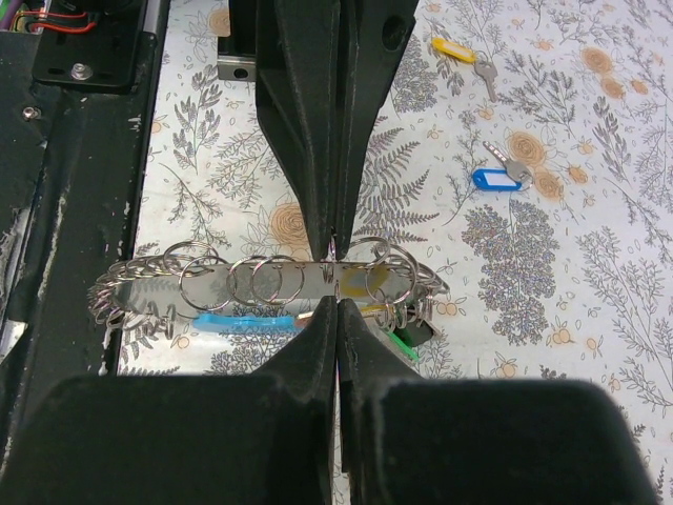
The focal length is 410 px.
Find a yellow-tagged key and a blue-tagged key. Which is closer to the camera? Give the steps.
Yellow-tagged key: pixel (466, 55), depth ≈ 41.7 cm
Blue-tagged key: pixel (489, 179), depth ≈ 36.0 cm
Comparison: 36.0 < 41.7
Closer to the camera: blue-tagged key
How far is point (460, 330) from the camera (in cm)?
30.7
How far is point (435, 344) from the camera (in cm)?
29.9
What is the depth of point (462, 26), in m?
0.44
